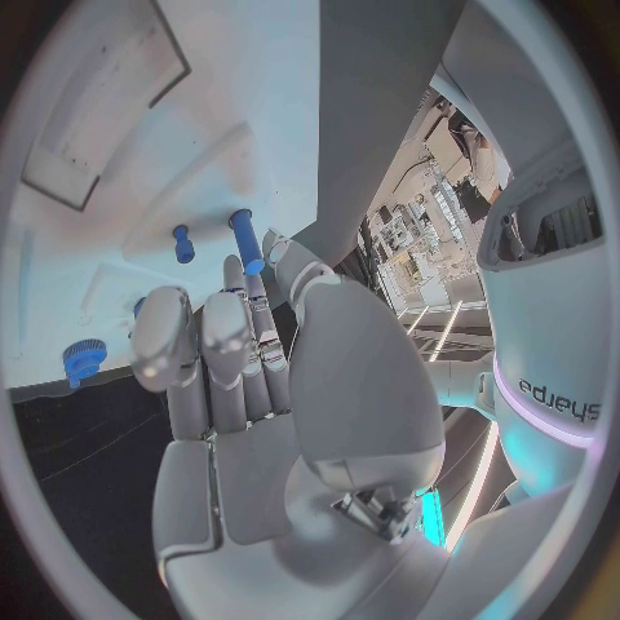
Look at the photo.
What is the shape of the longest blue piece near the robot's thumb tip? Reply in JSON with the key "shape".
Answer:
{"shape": "cylinder"}
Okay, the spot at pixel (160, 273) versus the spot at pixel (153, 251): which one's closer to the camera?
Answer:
the spot at pixel (153, 251)
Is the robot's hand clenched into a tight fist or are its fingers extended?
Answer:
Its fingers are extended rather than clenched into a fist.
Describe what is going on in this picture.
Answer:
A grey robotic hand is held up close to a pale surface that has several blue parts on it. On the right is a smooth, light-coloured piece of robot body with lettering on it, and behind it is a cluttered area with bright strips of light. The view is circular and strongly curved, with dark corners.
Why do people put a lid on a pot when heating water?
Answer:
A lid traps the heat, so the water boils sooner and uses less energy.
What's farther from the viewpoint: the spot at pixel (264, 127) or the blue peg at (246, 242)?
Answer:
The blue peg at (246, 242).
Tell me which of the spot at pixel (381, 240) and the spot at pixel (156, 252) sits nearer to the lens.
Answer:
the spot at pixel (156, 252)
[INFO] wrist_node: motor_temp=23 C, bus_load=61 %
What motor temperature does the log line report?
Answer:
23 C
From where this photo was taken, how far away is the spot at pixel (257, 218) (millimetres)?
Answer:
159 mm or so.
